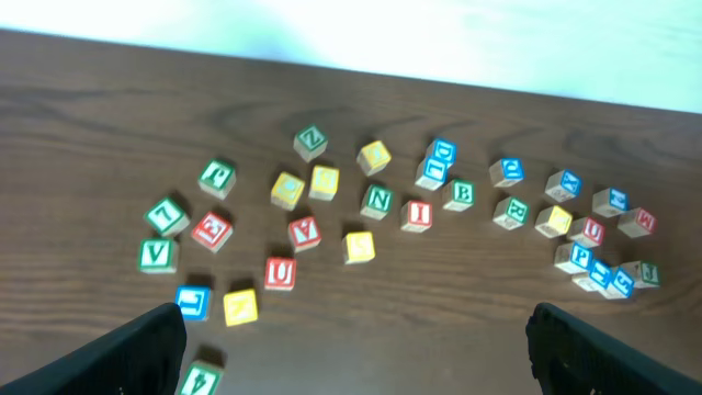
With the gripper opened to 20 mm, will the yellow block seen at column 239, row 301 fit between the fingers?
[A] Yes [B] No
B
Tell me the distance from the viewpoint to the green cube seen at column 159, row 248.
[A] 358 mm [B] 184 mm
A
For the log: distance between the yellow block seen at column 239, row 301 and the green cube seen at column 159, row 248?
[A] 66 mm [B] 97 mm
B
